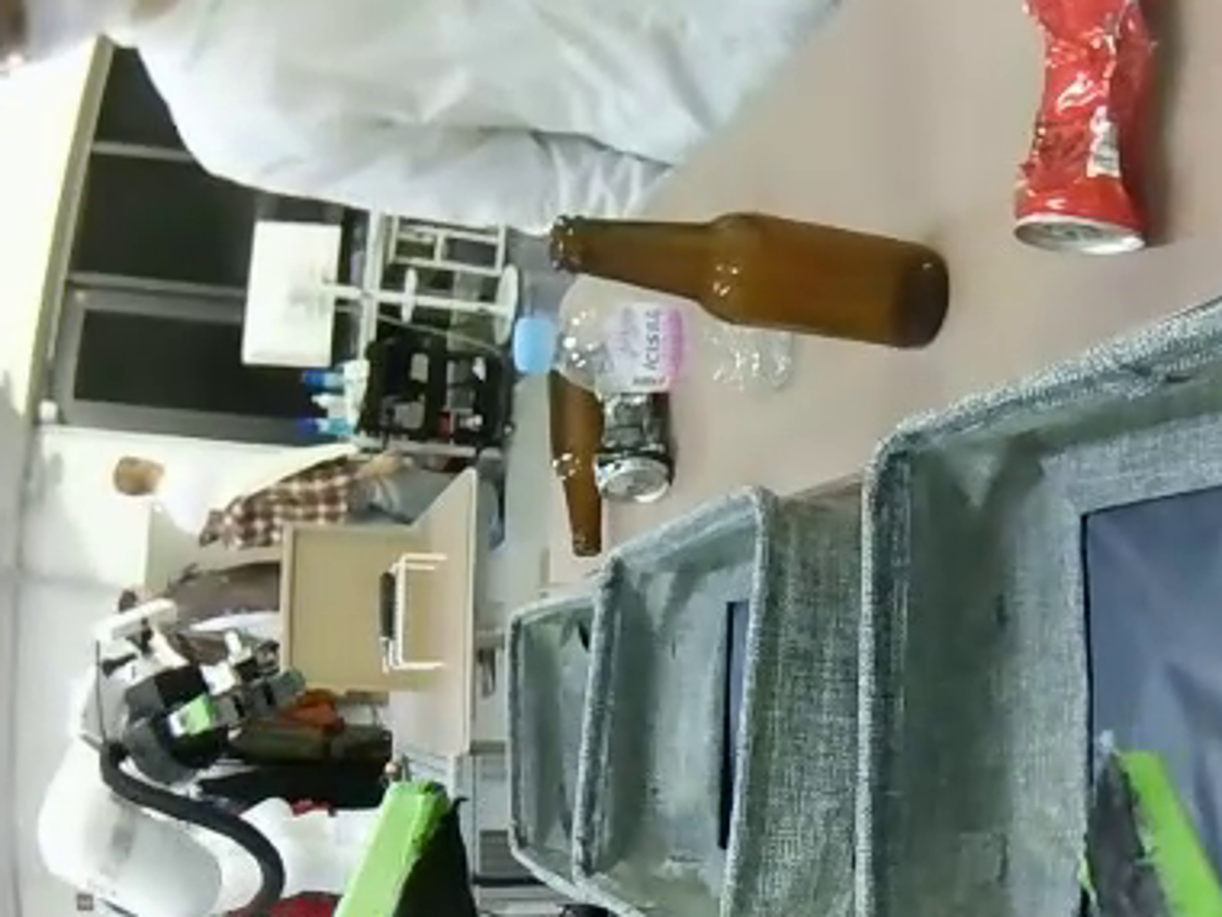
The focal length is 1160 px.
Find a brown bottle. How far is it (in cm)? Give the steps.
Pixel: (760, 268)
Edge pixels: (741, 324), (757, 216)
Apparent size = √((757 − 741)² + (324 − 216)²) = 109 px
Actual size ≈ 5.0 cm
Distance from the camera = focal length × actual size / apparent size = 1160 × 5.0 / 109 = 53.2 cm
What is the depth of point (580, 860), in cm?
70.8
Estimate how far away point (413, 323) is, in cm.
459.5
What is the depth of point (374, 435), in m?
4.412
